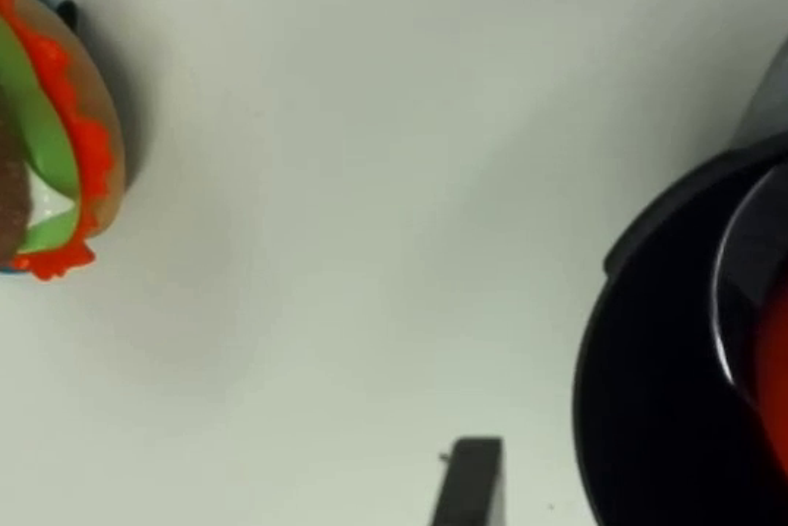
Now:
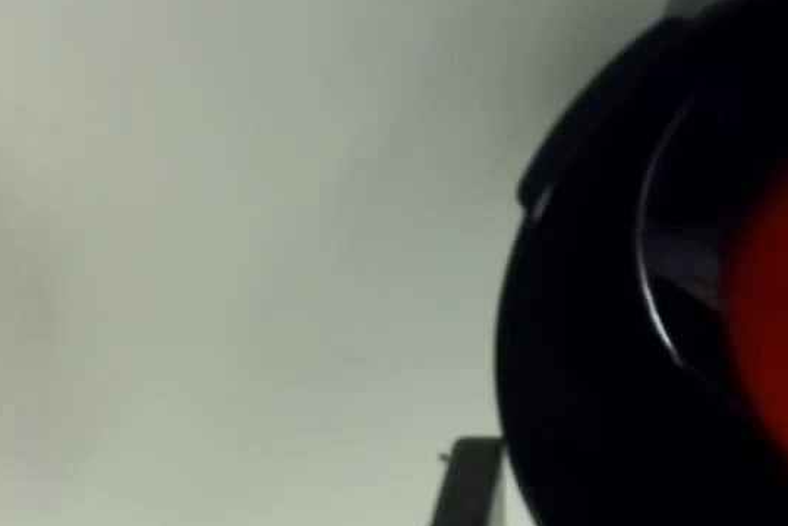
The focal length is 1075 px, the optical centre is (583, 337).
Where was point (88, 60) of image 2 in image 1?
[290, 60]
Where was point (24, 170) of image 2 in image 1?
[223, 140]
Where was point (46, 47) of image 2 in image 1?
[257, 45]
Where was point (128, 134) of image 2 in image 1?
[312, 123]
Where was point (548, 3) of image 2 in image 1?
[674, 70]
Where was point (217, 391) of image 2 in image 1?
[351, 343]
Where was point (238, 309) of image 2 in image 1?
[379, 279]
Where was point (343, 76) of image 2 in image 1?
[495, 104]
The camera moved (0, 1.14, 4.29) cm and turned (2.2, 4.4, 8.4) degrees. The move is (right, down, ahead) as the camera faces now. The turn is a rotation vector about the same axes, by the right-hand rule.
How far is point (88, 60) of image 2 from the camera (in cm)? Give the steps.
In image 1: (290, 60)
Lens distortion: small
With the camera's turn undone = (290, 60) rotated by (-2.2, -4.4, -8.4) degrees = (167, 149)
Disparity in y = 149 - 60 = 89 px
Pixels from centre = 149 - 337 = -188 px
Depth = (focal length * move down - pixels from centre * move ahead) / disparity = (1075 * 1.14 - (-188) * 4.29) / 89 = (1225.5 - (-806.52)) / 89 = 2032.02 / 89 = 22.8 cm
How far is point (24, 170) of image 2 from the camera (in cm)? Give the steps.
In image 1: (223, 140)
Lens distortion: small
With the camera's turn undone = (223, 140) rotated by (-2.2, -4.4, -8.4) degrees = (108, 239)
Disparity in x = 108 - 24 = 84 px
Pixels from centre = 108 - 583 = -475 px
Depth = (focal length * move right - pixels from centre * move ahead) / disparity = (1075 * 0 - (-475) * 4.29) / 84 = (0 - (-2037.75)) / 84 = 2037.75 / 84 = 24.3 cm
